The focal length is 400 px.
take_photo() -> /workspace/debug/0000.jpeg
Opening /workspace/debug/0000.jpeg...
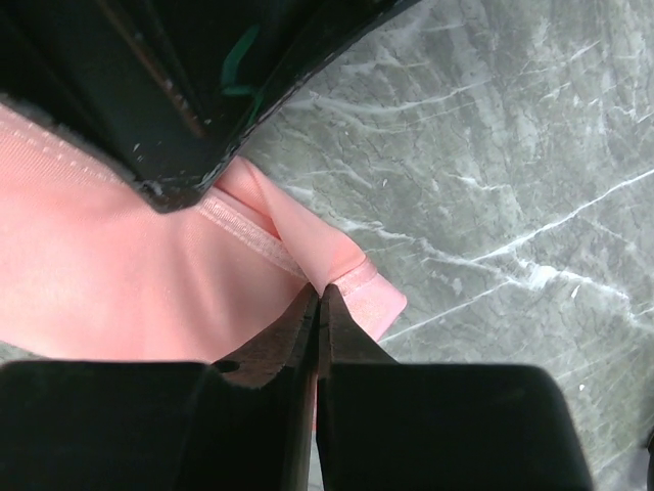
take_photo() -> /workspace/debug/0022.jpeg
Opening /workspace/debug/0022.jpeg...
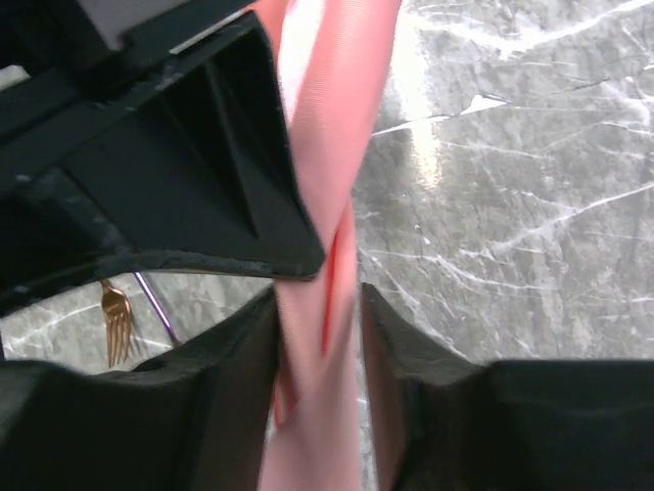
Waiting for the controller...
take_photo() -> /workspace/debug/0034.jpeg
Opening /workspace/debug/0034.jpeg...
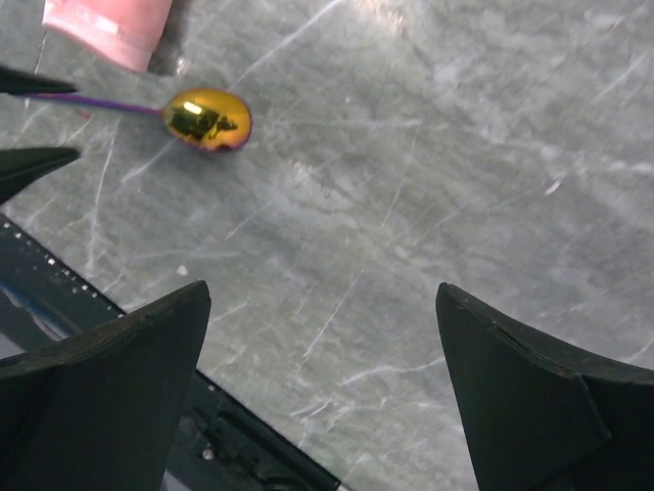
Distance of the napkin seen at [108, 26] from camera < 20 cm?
Nope
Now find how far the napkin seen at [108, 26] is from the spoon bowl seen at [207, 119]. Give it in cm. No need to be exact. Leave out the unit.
8
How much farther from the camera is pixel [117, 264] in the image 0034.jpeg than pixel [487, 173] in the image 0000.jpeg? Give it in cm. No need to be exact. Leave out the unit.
16
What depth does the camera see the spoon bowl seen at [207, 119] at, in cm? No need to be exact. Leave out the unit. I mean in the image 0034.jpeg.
25
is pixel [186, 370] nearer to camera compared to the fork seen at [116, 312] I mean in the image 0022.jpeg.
Yep
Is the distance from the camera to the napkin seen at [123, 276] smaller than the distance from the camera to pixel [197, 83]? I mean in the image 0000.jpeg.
Nope
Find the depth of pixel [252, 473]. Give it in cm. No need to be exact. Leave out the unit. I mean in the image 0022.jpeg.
10
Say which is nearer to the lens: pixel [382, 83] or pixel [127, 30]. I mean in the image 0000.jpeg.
pixel [127, 30]
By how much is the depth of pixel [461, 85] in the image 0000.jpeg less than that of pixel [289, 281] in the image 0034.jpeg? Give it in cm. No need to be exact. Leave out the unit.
13
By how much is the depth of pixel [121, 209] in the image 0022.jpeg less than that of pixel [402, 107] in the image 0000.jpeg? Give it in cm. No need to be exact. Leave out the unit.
8
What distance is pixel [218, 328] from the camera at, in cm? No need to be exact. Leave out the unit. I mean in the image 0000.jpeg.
15
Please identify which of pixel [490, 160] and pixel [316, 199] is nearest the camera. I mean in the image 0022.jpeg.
pixel [316, 199]
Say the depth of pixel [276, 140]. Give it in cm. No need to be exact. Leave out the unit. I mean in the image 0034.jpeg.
26
